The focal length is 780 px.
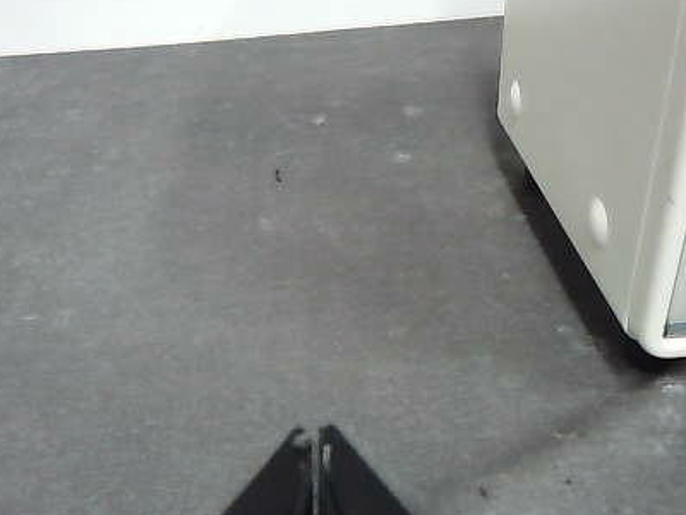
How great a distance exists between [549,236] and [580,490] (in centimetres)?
16.0

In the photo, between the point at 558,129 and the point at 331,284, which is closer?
the point at 558,129

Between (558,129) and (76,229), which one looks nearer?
(558,129)

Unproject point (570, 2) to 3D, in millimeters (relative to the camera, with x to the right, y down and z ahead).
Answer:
(87, -98, 306)

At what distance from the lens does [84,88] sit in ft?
2.007

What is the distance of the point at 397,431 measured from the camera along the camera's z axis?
0.923 ft

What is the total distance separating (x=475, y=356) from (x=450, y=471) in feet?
0.203

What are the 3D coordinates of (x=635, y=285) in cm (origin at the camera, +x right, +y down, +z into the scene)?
(9.8, 1.0, 26.6)

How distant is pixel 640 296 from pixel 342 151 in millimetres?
256

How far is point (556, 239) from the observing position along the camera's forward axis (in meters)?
0.386

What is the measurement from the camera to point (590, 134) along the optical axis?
29.6 centimetres

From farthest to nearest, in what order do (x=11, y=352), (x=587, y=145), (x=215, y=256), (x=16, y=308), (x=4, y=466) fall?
(x=215, y=256) → (x=16, y=308) → (x=11, y=352) → (x=587, y=145) → (x=4, y=466)

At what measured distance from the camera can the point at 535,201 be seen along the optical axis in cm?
41.7

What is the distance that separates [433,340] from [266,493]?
23.4 centimetres

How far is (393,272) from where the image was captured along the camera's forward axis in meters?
0.369

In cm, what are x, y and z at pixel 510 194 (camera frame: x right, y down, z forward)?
(9.1, -3.4, 42.6)

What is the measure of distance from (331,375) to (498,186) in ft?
0.581

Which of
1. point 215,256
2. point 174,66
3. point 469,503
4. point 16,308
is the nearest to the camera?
point 469,503

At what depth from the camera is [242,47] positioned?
67.5 cm

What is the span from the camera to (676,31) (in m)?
0.222

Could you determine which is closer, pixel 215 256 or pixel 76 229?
pixel 215 256

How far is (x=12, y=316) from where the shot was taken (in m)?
0.356

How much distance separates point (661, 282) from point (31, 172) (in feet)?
1.256
